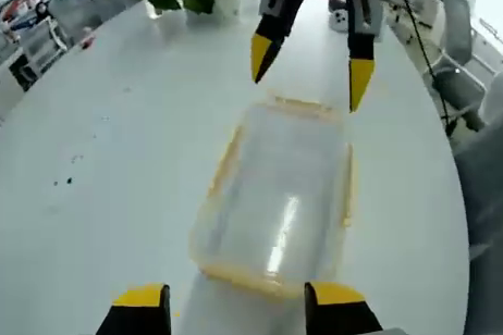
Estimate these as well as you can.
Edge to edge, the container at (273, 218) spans 6 inches.
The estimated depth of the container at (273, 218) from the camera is 9 inches.
